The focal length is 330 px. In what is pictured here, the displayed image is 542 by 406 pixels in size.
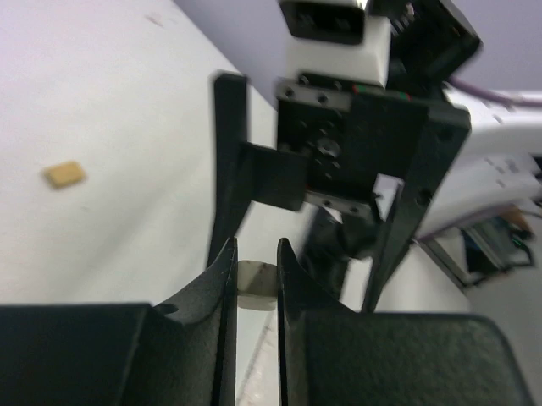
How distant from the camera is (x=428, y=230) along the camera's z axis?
18.16 inches

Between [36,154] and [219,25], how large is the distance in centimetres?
49.4

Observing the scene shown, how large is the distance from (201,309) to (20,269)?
0.315m

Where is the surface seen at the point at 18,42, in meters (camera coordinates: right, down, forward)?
(-0.312, -0.197, 0.396)

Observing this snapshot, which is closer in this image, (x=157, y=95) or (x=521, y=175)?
(x=521, y=175)

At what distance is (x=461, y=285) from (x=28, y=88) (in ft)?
3.705

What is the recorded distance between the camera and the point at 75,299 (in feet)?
1.043

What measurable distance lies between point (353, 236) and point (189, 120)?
318 millimetres

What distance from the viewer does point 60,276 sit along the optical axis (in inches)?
12.51

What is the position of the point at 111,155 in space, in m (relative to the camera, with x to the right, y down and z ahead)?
(-0.207, -0.063, 0.412)

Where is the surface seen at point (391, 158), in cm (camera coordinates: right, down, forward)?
(6.8, -2.8, 19.3)

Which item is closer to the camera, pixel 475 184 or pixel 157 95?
pixel 475 184

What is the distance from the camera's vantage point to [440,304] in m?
0.851

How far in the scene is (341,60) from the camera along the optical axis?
0.185 meters

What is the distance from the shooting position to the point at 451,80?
251 mm

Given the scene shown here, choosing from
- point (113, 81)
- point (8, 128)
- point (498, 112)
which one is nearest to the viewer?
point (498, 112)

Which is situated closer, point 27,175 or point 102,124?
point 27,175

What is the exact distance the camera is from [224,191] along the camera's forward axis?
200 millimetres

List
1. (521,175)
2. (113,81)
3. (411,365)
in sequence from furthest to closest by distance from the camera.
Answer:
(113,81), (521,175), (411,365)

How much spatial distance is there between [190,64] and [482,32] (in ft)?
1.731

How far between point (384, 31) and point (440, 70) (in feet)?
0.258

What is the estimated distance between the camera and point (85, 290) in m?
0.327

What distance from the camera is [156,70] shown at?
53.3cm
